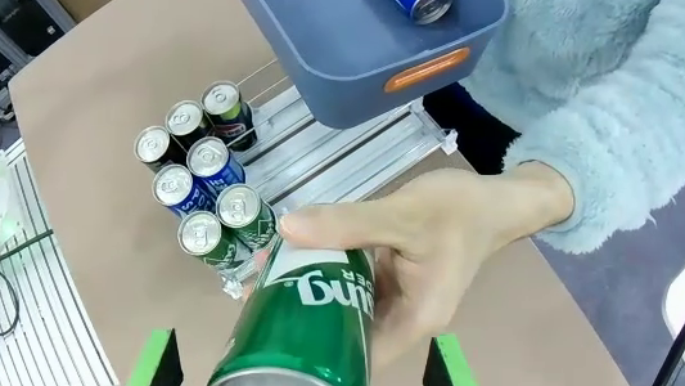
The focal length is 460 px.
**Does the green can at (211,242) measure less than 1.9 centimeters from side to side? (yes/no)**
No

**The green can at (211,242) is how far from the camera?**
50.6 centimeters

